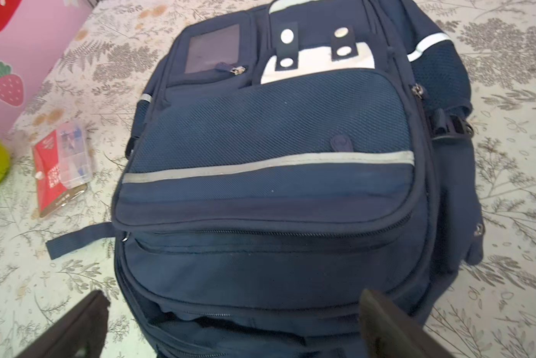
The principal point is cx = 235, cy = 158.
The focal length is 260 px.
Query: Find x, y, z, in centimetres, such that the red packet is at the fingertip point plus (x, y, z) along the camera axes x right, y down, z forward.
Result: (-28.0, 0.5, 31.2)
